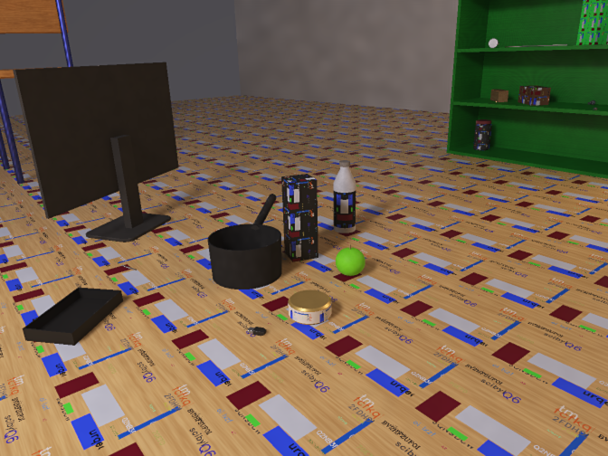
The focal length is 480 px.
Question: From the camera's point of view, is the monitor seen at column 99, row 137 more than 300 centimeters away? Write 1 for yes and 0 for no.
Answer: 0

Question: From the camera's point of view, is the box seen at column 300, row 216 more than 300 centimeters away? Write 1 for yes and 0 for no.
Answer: 0

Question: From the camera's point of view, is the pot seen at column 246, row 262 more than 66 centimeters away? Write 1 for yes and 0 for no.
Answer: 1

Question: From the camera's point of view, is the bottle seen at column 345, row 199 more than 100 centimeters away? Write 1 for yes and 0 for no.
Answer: 1

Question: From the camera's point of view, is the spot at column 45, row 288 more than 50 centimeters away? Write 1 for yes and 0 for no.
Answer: 1

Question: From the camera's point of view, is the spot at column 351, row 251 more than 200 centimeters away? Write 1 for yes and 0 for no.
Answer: 0

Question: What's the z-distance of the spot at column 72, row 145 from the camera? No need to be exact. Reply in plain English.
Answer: That's 121 centimeters.

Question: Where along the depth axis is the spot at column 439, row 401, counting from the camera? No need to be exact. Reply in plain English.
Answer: 71 centimeters.

